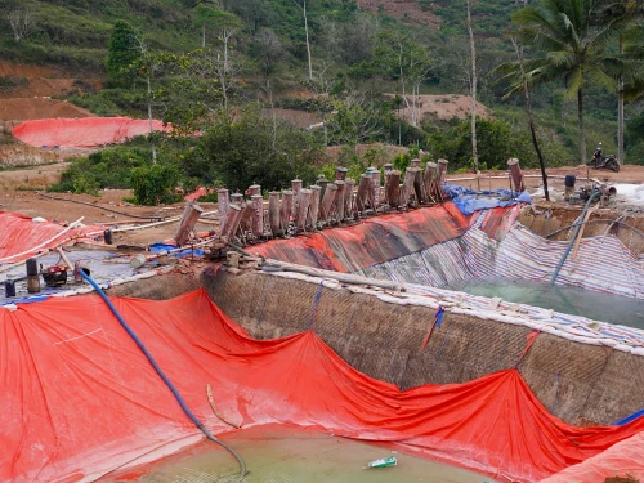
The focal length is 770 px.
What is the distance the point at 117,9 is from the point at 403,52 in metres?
19.6

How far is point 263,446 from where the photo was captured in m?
8.78

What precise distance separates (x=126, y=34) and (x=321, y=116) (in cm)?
1106

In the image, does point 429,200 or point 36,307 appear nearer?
point 36,307

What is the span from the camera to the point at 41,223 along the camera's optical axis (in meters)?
13.9

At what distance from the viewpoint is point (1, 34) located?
42.3 meters

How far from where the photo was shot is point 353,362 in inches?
377

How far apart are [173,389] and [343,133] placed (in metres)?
20.5

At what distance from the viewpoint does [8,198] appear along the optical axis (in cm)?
1832

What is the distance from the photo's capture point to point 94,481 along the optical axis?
7785 mm

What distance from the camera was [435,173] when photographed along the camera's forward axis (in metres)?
16.3

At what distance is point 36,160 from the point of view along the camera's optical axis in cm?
2968

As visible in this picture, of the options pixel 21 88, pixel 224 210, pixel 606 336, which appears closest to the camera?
pixel 606 336

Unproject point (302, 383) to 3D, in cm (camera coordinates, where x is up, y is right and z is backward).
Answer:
(-176, -25, -963)

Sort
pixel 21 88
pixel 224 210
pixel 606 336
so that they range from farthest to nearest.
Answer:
pixel 21 88, pixel 224 210, pixel 606 336

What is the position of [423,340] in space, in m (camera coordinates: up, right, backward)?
(-1.16, 1.18, -9.05)

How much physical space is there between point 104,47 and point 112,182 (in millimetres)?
22994

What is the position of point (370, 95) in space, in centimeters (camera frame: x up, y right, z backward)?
(720, 239, -3826)

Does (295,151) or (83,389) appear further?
(295,151)

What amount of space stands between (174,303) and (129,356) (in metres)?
1.23

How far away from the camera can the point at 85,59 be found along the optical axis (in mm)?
42498

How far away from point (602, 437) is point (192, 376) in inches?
193

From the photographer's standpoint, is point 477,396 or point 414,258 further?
point 414,258
